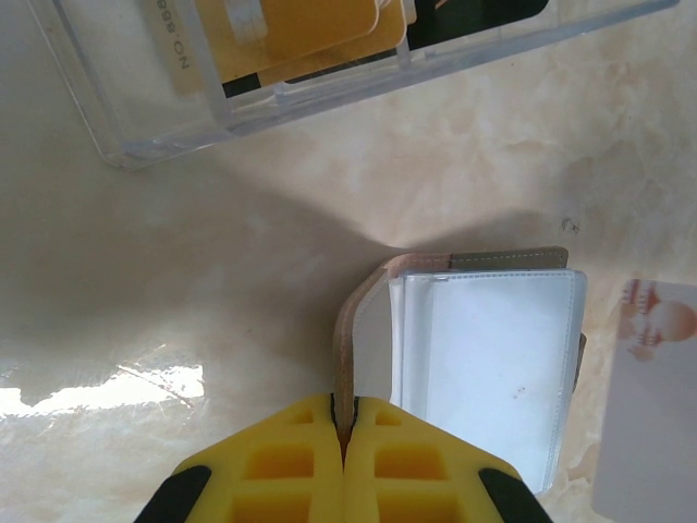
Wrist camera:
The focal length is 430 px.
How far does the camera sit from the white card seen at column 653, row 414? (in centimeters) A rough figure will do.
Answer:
13 cm
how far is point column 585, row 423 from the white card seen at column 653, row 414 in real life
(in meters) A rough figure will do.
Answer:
0.13 m
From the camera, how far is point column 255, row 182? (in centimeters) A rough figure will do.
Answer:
12 cm
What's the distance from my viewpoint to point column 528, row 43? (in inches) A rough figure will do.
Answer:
6 in
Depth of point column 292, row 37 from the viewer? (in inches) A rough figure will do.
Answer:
3 in
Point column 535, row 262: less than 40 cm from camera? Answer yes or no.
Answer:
yes
